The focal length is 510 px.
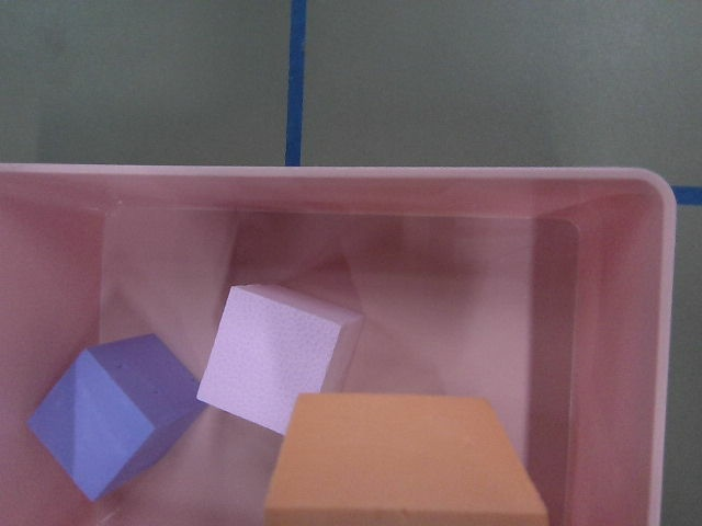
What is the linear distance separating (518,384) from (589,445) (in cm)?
4.7

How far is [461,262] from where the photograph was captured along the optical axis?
0.296 metres

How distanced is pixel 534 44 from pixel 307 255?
18.1 centimetres

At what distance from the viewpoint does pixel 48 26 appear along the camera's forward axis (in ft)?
1.166

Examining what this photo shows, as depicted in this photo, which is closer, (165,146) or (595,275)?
(595,275)

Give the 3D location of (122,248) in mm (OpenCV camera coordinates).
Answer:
(-155, -9, 342)

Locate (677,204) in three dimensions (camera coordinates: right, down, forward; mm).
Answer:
(178, -31, 275)

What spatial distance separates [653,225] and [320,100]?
7.93 inches

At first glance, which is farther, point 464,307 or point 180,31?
point 180,31

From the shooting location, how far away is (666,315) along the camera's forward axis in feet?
0.604

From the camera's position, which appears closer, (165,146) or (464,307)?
(464,307)

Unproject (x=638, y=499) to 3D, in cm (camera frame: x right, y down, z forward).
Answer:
(11.1, 9.2, 19.4)

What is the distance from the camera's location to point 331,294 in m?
0.312

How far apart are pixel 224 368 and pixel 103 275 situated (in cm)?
14.3

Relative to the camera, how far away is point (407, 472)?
115mm

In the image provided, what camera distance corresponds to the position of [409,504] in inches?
4.07

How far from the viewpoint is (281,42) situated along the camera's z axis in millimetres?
320

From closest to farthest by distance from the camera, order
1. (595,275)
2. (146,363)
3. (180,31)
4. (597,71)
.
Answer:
(595,275), (597,71), (146,363), (180,31)

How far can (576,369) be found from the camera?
0.282 meters

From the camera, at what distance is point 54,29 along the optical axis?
0.355m

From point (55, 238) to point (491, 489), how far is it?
29.8 centimetres

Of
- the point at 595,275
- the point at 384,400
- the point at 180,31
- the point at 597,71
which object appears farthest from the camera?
the point at 180,31

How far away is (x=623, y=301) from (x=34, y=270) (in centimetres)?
31.4
